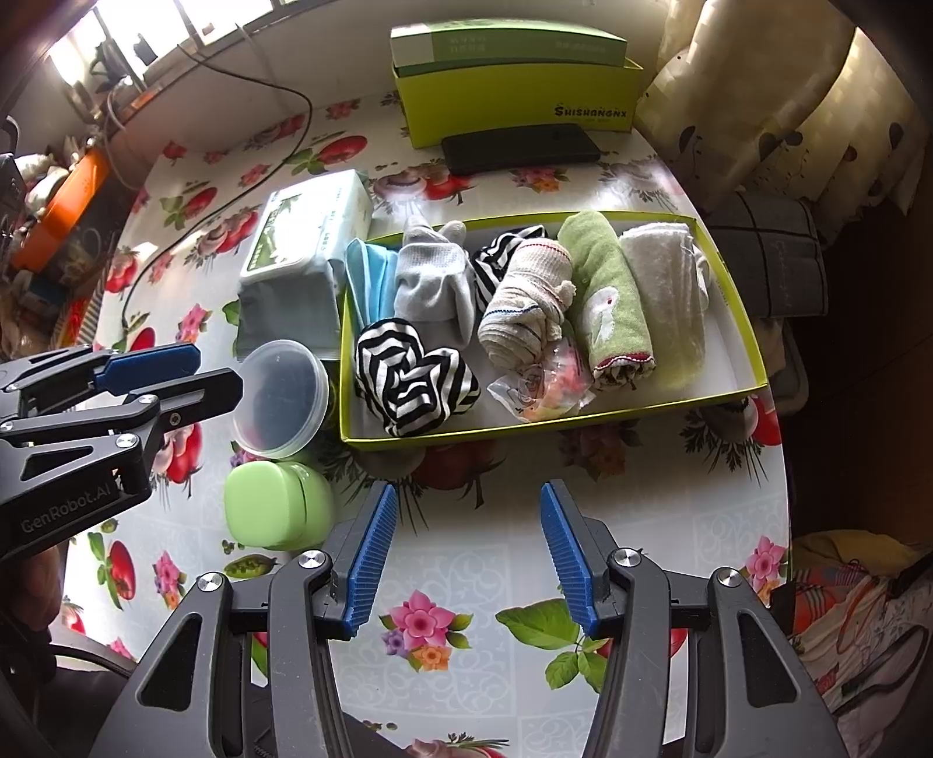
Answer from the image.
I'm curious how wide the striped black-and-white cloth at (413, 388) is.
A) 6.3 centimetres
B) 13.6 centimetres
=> A)
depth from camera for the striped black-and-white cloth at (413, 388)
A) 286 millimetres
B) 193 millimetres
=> B)
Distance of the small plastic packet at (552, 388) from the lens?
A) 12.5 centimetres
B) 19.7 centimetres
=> B)
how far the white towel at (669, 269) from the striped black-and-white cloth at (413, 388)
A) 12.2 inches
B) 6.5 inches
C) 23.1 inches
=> B)
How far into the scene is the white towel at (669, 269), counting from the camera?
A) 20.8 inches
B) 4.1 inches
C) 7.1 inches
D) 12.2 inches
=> C)
